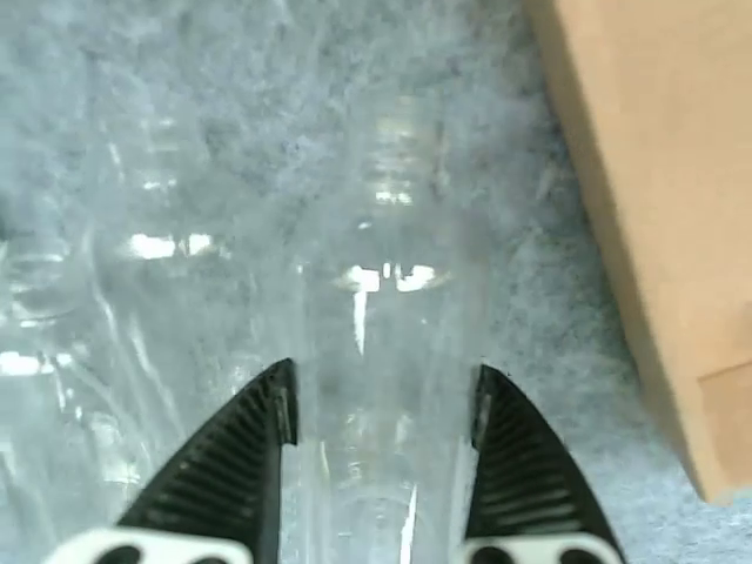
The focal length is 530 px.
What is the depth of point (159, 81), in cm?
11.8
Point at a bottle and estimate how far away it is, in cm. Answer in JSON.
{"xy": [390, 264], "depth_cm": 13.4}
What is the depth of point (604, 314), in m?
0.15
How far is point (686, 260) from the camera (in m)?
0.14
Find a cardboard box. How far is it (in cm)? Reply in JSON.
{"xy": [649, 75], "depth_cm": 11.4}
